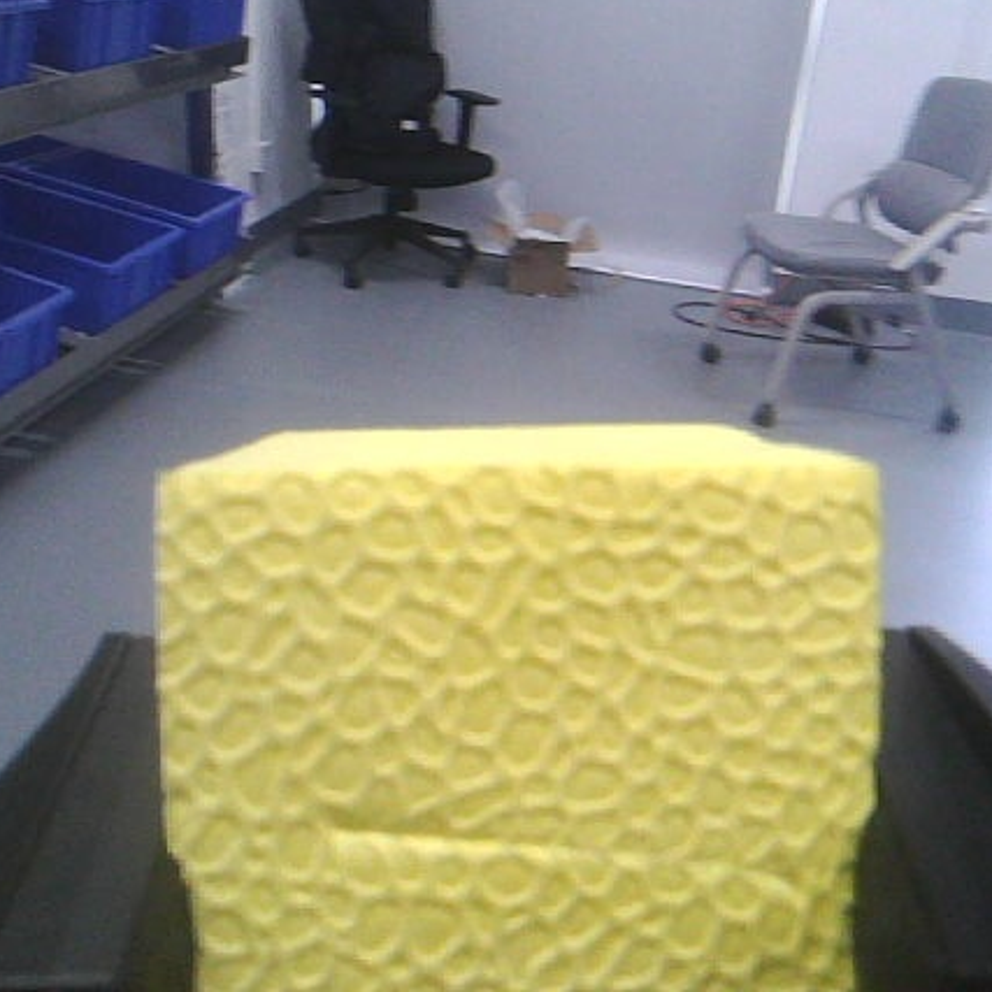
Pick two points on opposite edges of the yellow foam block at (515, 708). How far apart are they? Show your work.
Actual span ≈ 5.3 cm
Opposite edges: (163, 708), (877, 708)
Span in the image = 877 - 163 = 714 px
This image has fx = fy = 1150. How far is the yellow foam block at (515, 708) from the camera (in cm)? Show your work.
Depth = focal length × actual span / span in the image = 1150 × 5.3 / 714 = 8.5 cm
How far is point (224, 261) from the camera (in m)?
3.061
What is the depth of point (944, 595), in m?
2.232
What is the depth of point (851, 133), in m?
3.830
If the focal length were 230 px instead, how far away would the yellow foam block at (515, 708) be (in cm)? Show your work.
Depth = focal length × actual span / span in the image = 230 × 5.3 / 714 = 1.7 cm
